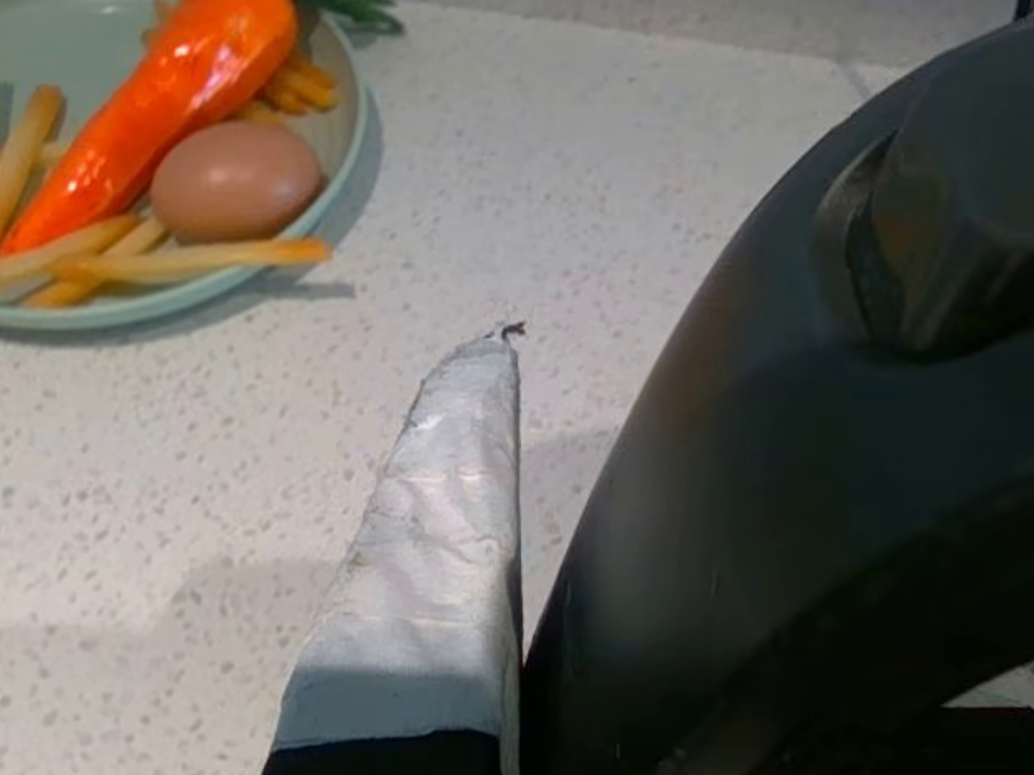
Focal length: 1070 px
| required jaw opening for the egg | 0.057 m. |
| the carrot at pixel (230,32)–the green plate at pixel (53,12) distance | 0.106 m. |
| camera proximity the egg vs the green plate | The egg. |
